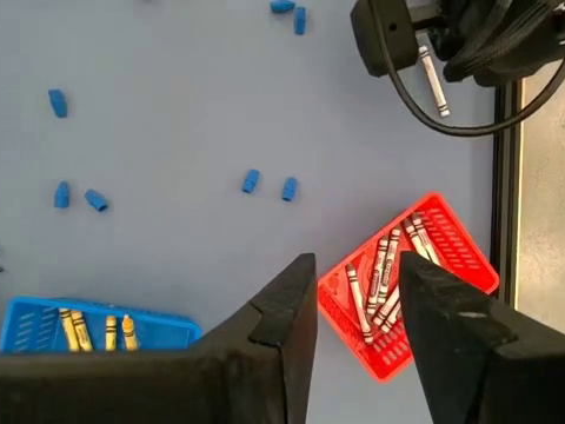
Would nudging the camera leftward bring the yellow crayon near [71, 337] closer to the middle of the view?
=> yes
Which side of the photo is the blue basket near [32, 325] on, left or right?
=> left
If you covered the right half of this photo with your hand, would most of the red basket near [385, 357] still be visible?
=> no
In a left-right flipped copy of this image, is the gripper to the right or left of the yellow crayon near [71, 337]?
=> left
